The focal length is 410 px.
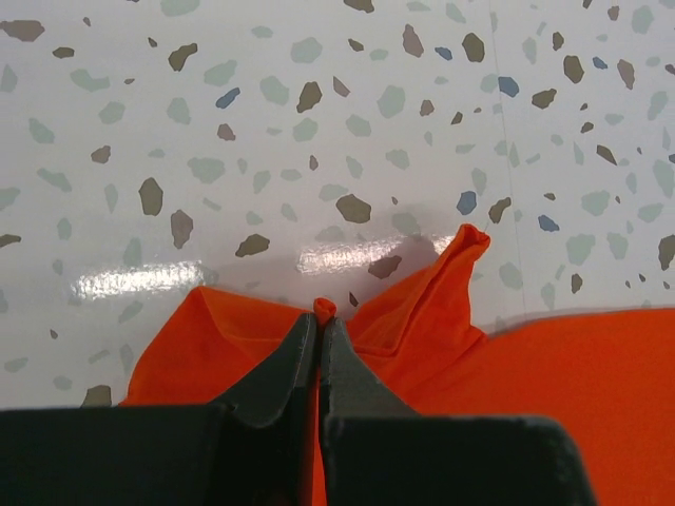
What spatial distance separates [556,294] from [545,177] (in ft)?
0.25

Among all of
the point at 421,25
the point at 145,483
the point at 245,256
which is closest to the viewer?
the point at 145,483

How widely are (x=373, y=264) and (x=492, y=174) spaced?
0.309 feet

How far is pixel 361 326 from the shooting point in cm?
23.0

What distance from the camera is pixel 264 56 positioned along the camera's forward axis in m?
0.23

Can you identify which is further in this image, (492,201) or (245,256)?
(492,201)

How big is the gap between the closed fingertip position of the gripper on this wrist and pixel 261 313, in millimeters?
77

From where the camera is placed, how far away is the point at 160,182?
0.732ft

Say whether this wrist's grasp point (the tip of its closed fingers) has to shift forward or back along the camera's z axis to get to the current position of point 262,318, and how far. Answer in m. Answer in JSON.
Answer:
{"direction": "forward", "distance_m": 0.067}

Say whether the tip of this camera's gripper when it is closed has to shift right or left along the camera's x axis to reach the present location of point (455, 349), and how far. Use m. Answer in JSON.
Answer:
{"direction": "right", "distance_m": 0.072}

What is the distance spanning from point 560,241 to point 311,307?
0.16m

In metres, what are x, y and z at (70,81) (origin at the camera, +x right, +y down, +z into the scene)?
(-0.147, -0.094, 0.217)

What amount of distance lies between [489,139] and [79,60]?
0.24m

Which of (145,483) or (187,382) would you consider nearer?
(145,483)

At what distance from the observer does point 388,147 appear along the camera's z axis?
24.5 cm

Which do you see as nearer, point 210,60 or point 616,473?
point 210,60

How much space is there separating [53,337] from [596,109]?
35.3 cm

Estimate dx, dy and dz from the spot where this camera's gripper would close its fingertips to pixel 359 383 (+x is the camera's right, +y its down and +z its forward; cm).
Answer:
(1.1, 0.2, -6.2)

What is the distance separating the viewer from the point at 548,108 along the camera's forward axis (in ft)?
0.86

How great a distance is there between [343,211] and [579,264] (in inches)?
6.21

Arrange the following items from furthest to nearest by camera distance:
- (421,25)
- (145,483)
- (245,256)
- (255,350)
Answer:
1. (421,25)
2. (245,256)
3. (255,350)
4. (145,483)

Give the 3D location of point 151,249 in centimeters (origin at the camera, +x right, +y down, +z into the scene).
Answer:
(-10.4, -0.4, 22.1)

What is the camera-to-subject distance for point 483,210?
0.25 m

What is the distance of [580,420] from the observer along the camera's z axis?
0.850 ft

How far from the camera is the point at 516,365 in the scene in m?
0.25

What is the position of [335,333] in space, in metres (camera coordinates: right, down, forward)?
(-0.002, 0.023, 0.121)

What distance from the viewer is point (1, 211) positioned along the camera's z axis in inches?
8.27
